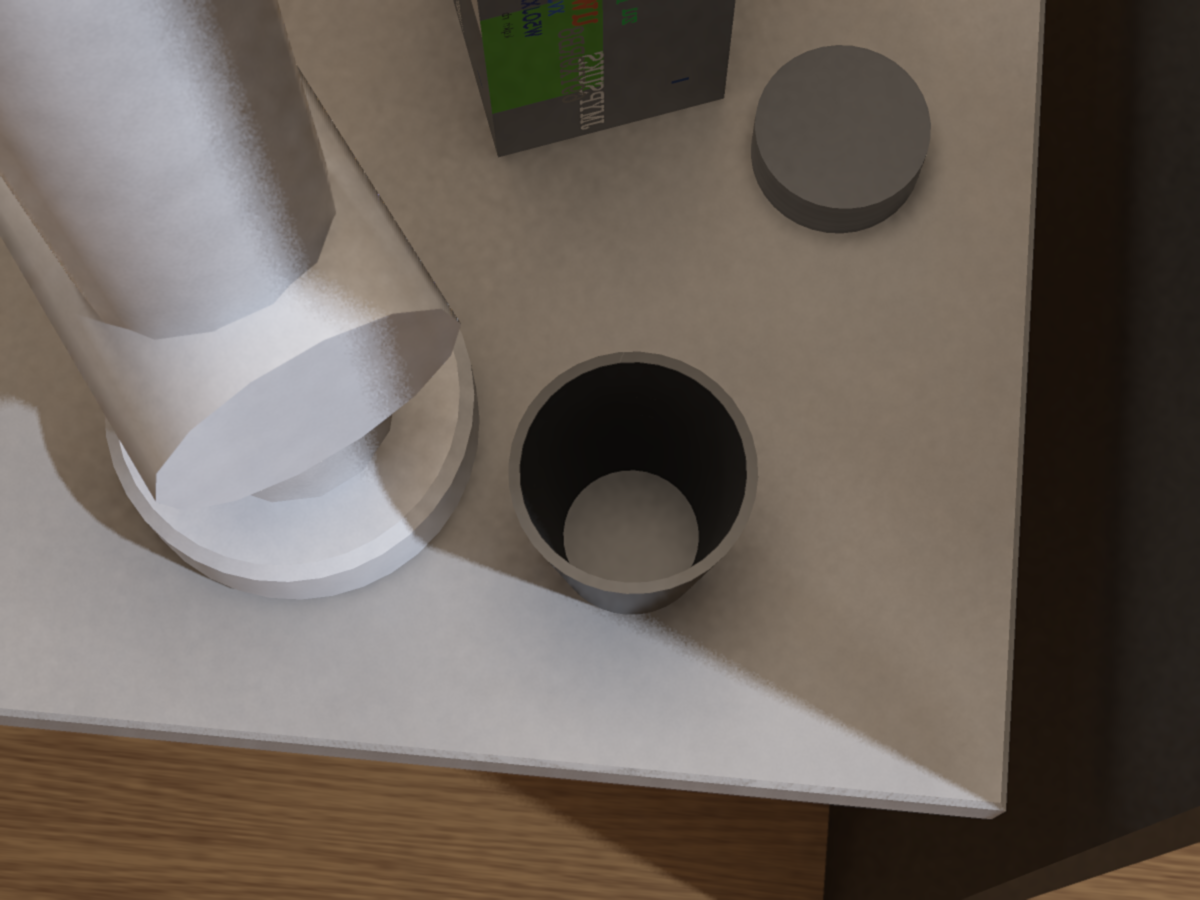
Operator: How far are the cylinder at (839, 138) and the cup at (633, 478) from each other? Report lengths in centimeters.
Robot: 12
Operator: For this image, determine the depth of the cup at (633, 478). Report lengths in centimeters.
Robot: 68
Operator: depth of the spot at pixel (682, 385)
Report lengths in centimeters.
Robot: 61
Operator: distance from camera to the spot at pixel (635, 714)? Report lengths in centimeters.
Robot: 67
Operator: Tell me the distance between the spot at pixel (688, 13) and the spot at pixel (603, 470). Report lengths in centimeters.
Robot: 14
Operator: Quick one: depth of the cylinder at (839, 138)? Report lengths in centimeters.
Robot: 69
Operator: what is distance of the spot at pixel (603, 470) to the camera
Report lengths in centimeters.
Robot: 68
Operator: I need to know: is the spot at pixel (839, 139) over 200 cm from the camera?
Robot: nope
